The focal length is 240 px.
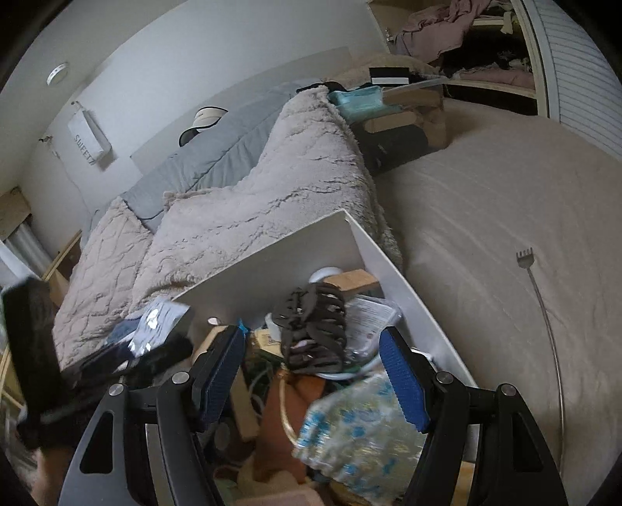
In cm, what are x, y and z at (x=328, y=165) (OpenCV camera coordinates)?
(2.1, -14.5, 31.8)

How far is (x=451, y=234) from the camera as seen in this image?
0.326m

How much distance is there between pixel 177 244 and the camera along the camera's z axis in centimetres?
49.0

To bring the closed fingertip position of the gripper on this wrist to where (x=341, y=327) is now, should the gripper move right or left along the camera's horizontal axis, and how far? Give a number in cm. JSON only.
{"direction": "right", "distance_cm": 2.3}

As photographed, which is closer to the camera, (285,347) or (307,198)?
(285,347)

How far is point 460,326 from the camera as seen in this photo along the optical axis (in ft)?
0.770

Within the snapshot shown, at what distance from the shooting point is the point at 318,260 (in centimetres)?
29.2

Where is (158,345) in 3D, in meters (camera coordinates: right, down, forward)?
(-0.114, 0.057, 0.144)

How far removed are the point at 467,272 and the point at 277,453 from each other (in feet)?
0.986

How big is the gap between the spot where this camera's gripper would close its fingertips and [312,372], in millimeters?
80

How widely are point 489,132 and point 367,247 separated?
2.025 feet

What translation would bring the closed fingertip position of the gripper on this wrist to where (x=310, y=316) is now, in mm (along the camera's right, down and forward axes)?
(-4, 1, 56)

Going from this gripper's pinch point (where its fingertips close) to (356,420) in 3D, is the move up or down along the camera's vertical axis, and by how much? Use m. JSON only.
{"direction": "down", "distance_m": 0.052}

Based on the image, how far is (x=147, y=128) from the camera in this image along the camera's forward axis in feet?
2.542

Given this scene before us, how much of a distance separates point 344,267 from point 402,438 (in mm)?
225

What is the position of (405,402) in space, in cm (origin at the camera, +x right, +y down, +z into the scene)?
(3.6, 5.2, 7.8)

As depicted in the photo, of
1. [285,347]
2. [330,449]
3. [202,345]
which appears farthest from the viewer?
[202,345]

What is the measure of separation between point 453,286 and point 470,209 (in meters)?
0.166

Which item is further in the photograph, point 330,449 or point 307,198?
point 307,198

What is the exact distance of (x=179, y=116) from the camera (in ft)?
2.639

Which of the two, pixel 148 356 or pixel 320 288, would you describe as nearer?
pixel 148 356

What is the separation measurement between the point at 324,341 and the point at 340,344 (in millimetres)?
17

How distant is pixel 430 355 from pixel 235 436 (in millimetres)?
177

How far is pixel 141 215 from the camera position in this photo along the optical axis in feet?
2.246

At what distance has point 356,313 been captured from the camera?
233 mm

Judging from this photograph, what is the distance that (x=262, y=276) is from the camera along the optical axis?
290 millimetres

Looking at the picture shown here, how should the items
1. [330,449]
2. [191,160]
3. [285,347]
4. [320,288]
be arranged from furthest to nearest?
[191,160]
[320,288]
[285,347]
[330,449]
